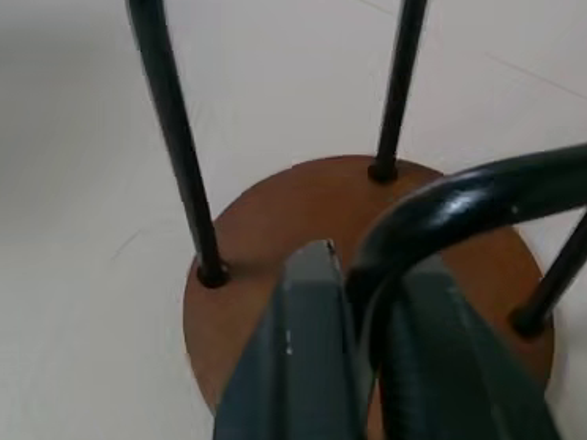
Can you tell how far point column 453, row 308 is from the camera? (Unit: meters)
0.075m.
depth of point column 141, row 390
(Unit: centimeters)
Roughly 17.1cm.
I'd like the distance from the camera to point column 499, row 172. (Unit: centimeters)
6.3cm, roughly.
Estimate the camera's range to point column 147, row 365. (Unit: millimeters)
It's about 175mm away.
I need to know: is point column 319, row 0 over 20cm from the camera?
yes
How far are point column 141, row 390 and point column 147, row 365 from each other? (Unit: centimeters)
Straight line: 0.7cm.
